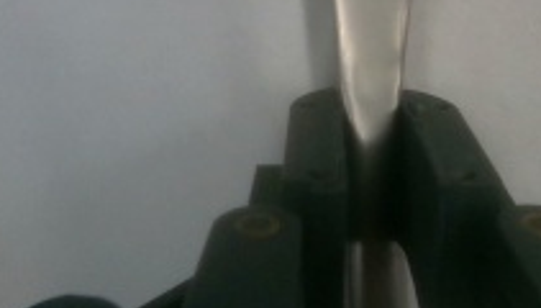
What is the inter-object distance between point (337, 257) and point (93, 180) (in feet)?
0.20

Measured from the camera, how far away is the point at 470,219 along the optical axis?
0.229 ft

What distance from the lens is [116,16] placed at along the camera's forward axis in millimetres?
111

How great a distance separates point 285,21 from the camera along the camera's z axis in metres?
0.11

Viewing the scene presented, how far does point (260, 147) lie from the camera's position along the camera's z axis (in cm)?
11.2

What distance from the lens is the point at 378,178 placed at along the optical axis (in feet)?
0.29

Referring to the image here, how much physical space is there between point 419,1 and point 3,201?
0.300ft

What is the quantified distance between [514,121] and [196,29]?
2.60 inches

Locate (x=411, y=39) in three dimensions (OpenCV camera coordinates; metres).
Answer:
(0.026, -0.021, 0.100)

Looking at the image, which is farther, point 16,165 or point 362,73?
point 16,165

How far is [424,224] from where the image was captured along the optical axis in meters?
0.08

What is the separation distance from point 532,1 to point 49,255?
109mm

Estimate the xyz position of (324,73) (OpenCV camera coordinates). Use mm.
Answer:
(10, -15, 103)

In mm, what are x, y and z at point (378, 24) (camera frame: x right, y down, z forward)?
(17, -20, 86)

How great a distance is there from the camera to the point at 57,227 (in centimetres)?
11.8

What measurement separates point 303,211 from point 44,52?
6.9cm

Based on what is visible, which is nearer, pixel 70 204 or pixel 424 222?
pixel 424 222

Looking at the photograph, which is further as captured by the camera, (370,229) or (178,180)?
(178,180)

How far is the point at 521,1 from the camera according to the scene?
0.343ft

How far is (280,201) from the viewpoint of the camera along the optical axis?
75 millimetres

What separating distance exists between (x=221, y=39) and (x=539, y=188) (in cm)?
7.1
